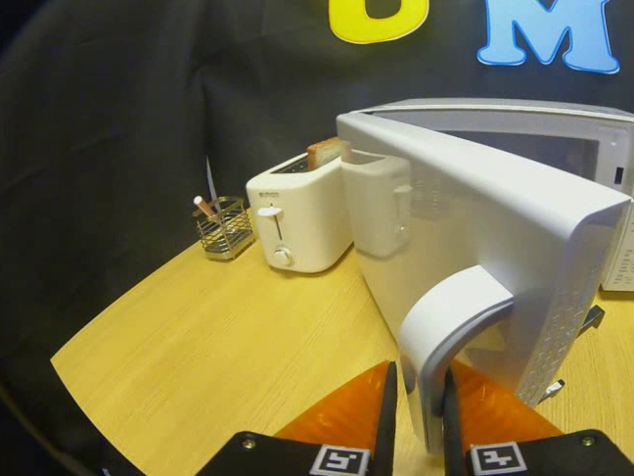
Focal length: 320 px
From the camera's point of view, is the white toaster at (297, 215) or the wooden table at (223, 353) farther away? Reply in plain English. the white toaster
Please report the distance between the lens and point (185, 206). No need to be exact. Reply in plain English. Approximately 984 millimetres.
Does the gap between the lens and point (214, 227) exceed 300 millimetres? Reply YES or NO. YES
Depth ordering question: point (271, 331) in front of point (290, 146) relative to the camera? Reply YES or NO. YES
